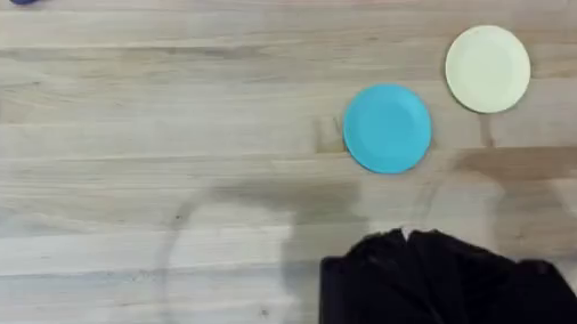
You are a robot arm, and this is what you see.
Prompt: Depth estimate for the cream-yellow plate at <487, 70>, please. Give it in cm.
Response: 54.8cm

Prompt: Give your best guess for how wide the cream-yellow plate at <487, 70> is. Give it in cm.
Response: 11.7cm

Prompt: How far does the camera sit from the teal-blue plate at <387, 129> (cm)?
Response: 53.7cm

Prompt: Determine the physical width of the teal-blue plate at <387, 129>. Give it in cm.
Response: 11.6cm

